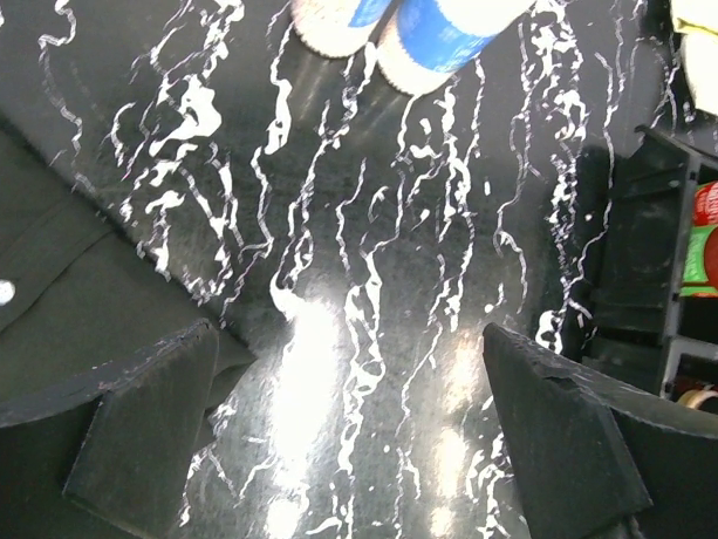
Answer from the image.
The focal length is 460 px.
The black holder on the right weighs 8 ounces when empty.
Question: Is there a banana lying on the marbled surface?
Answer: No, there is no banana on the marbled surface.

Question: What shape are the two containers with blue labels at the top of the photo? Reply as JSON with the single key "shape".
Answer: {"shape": "cylindrical"}

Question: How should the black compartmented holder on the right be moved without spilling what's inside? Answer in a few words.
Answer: Keep it level and move slowly.

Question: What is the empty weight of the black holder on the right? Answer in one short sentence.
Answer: The black holder weighs 8 ounces when empty.

Question: Quick check: how far is the point at x=571, y=455 from the shakers @ x=433, y=29?
Answer: 10.0in

